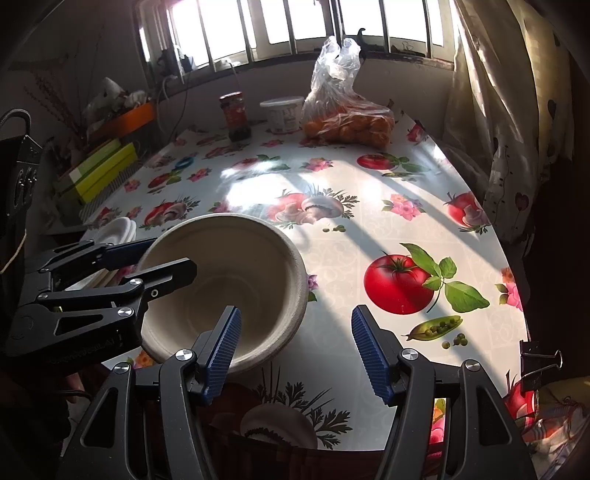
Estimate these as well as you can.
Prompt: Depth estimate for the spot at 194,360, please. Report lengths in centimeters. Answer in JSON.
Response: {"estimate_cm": 7.1}

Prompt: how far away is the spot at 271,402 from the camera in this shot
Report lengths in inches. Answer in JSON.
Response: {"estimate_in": 5.4}

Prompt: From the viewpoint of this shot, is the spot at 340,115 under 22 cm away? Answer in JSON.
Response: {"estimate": false}

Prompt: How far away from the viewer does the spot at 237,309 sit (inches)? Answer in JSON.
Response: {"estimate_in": 4.3}

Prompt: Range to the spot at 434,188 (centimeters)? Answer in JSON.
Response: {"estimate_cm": 28.3}

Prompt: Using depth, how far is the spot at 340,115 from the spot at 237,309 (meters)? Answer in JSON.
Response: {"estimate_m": 0.454}

